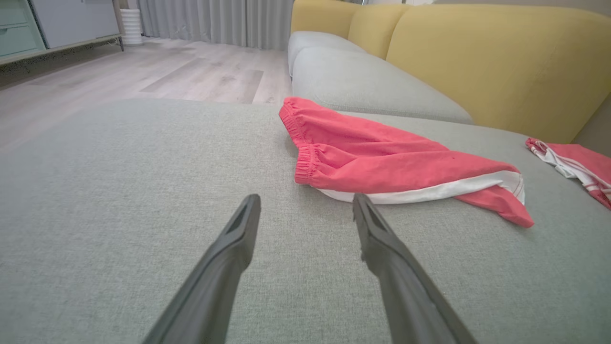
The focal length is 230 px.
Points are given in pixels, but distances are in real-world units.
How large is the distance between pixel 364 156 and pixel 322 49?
128.3 cm

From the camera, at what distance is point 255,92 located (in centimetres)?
171.6

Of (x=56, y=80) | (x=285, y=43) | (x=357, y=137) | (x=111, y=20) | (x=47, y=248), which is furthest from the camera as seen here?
(x=285, y=43)

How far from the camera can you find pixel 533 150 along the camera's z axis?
1.447 ft

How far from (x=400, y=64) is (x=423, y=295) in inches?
61.38

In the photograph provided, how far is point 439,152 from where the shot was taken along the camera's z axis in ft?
0.959

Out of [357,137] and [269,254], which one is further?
[357,137]

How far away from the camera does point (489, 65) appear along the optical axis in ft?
2.436

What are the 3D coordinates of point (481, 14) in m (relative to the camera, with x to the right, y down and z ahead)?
(0.653, -0.622, 0.816)

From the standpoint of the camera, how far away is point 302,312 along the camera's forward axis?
0.179 metres

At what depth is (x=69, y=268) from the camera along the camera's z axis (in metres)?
0.175

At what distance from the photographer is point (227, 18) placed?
10.209 ft

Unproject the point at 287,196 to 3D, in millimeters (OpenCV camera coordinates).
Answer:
(-19, 15, 253)

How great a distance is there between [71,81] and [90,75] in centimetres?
17.4

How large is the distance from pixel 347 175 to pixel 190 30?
3952 millimetres

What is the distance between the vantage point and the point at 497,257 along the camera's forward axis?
0.758ft

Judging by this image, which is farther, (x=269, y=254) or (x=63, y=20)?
(x=63, y=20)

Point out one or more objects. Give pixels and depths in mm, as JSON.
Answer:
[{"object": "elastic waistband", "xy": [305, 160], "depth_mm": 242}]
